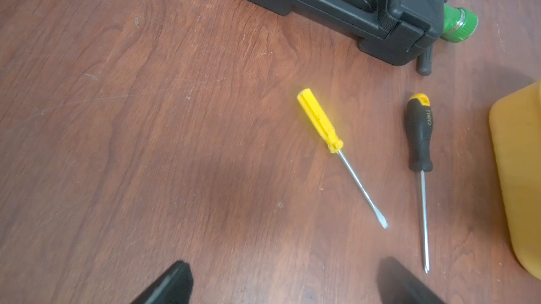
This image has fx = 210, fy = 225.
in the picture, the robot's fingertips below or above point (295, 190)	below
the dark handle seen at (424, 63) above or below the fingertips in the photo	above
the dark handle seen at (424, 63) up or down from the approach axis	up
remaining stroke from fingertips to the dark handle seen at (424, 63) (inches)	9
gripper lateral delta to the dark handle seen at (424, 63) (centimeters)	18 to the right
